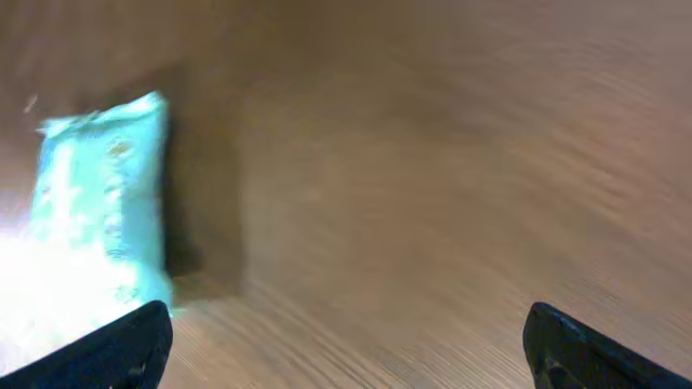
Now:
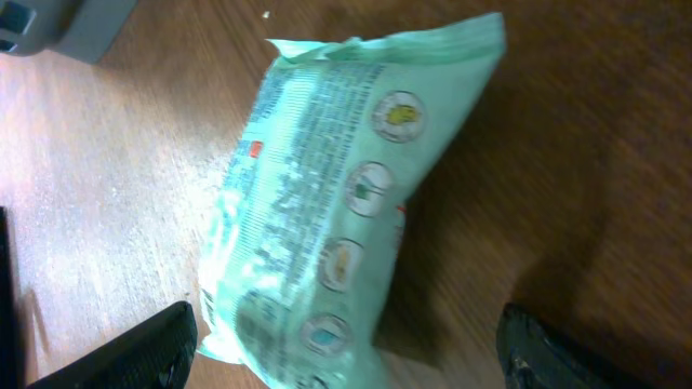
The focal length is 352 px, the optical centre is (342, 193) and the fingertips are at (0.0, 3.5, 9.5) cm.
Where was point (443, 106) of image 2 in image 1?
[142, 138]
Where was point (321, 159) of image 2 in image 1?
[86, 180]
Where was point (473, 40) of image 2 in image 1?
[147, 107]
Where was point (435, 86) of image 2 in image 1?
[136, 128]
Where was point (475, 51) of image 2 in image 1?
[149, 111]
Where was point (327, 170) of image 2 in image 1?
[91, 184]
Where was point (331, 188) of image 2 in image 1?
[95, 192]
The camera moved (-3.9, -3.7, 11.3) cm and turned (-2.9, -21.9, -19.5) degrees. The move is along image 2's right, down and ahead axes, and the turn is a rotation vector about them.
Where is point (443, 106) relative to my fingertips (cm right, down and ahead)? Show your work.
Match in image 1: (142, 138)
Lens distortion: small
Without the rotation = (142, 138) rotated by (2.9, 21.9, 19.5) degrees = (319, 91)
Parallax in x = 319 − 443 = -124 px
Pixels from centre = 319 − 342 = -23 px
Depth = (focal length × move right − pixels from centre × move ahead) ÷ parallax = (352 × (-3.9) − (-23) × 11.3) ÷ (-124) = (-1372.8 − (-259.9)) ÷ (-124) = -1112.9 ÷ (-124) = 9.0 cm
Right of the camera = (x − centre x) × depth ÷ focal length = (443 − 342) × 9.0 ÷ 352 = 2.6 cm
Down from the camera = (y − centre y) × depth ÷ focal length = (106 − 193) × 9.0 ÷ 352 = -2.2 cm
From the fingertips = (right, down, depth) − fingertips = (2.6, -2.2, 9.0) − (0.0, 3.5, 9.5) = (2.6, -5.7, -0.5) cm
Between the fingers? no
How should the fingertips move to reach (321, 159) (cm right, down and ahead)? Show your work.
Match in image 1: (86, 180)
Lens distortion: too large to triangulate
Depth by eye ≈ 9.3 cm
Right of the camera = (x − centre x) × depth ÷ focal length = (321 − 342) × 9.3 ÷ 352 = -0.6 cm
Down from the camera = (y − centre y) × depth ÷ focal length = (159 − 193) × 9.3 ÷ 352 = -0.9 cm
From the fingertips = (right, down, depth) − fingertips = (-0.6, -0.9, 9.3) − (0.0, 3.5, 9.5) = (-0.6, -4.4, -0.2) cm
Between the fingers? no
